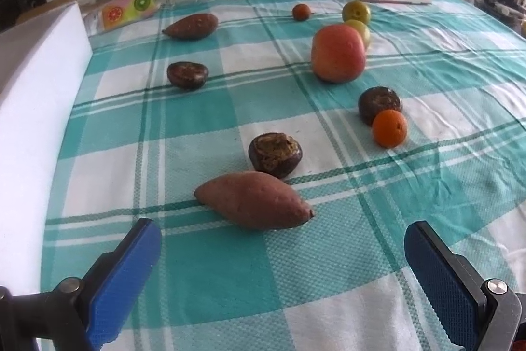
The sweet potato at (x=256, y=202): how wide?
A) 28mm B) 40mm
B

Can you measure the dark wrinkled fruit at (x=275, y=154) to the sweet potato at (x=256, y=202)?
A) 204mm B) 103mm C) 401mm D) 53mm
D

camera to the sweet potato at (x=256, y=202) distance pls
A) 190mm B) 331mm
A

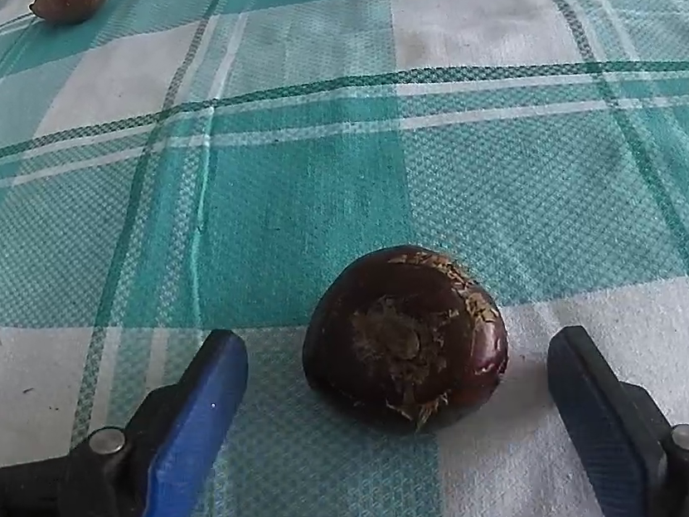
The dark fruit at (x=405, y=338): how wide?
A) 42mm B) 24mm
A

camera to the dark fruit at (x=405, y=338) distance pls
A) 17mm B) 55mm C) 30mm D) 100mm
D

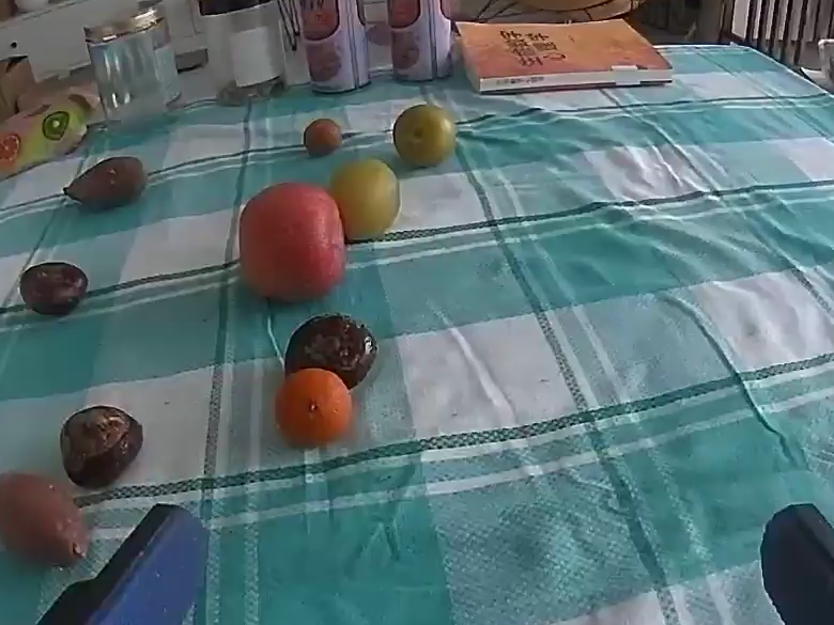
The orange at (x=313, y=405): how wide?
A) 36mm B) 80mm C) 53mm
A

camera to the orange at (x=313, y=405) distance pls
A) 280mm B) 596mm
A

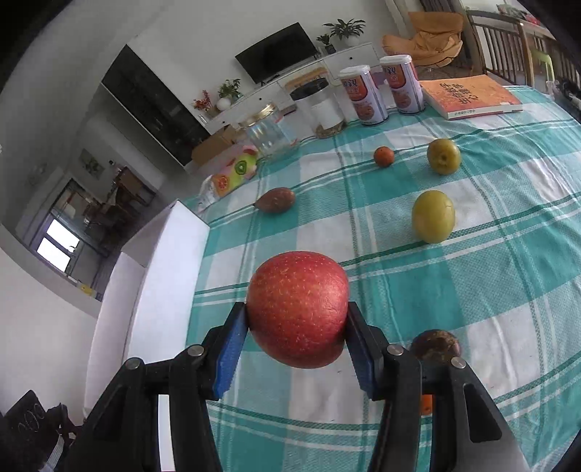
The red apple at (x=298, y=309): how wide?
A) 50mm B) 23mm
A

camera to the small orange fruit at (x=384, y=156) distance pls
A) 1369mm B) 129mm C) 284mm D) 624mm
C

